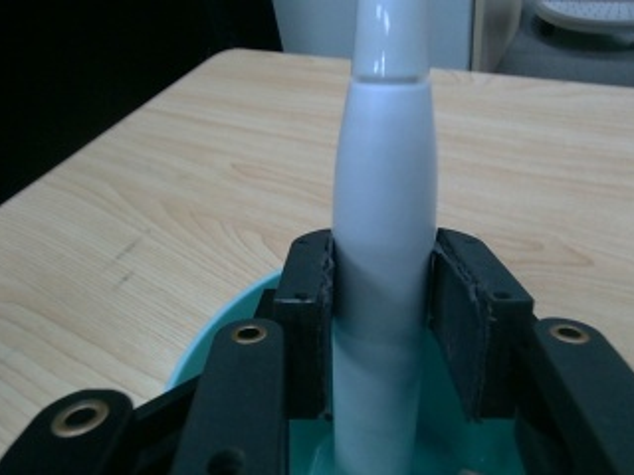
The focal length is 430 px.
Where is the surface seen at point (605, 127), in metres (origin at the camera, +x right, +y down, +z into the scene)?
(0.202, -0.077, 0.286)

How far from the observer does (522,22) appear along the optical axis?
167.5 centimetres

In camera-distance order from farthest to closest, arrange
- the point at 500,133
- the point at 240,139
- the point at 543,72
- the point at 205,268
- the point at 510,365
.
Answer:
1. the point at 543,72
2. the point at 240,139
3. the point at 500,133
4. the point at 205,268
5. the point at 510,365

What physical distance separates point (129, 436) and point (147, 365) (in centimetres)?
18.2

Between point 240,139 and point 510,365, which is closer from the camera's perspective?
point 510,365

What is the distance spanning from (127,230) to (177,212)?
0.035 meters

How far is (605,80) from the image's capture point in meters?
1.308

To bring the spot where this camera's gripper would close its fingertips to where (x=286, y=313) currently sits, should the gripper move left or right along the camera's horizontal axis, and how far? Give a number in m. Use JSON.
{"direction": "left", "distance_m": 0.022}

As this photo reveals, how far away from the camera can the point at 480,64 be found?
50.74 inches

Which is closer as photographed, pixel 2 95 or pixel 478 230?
pixel 478 230

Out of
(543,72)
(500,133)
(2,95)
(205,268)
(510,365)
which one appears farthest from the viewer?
(543,72)

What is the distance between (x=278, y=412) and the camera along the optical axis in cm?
5.5

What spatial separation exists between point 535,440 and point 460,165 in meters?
0.244

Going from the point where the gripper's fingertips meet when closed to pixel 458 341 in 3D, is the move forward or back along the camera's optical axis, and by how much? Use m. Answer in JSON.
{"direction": "back", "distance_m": 0.028}

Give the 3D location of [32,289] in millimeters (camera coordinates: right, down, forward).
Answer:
(-179, 33, 283)

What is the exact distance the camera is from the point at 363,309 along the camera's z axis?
9.5cm

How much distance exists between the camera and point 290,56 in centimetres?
45.7

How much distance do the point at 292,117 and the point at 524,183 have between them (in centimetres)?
19.7

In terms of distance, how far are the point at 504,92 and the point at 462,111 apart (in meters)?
0.043

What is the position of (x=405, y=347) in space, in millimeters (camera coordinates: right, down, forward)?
(21, 26, 99)

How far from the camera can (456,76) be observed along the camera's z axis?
36.6 centimetres

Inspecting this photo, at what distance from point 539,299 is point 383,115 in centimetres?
16.7

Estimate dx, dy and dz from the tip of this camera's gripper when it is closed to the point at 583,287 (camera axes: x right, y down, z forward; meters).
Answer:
(0.117, 0.017, 0.095)

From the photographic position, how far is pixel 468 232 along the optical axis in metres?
0.245

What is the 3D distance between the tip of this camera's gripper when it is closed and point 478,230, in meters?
0.154

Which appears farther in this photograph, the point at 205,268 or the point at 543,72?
the point at 543,72

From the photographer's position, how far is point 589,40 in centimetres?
149.6
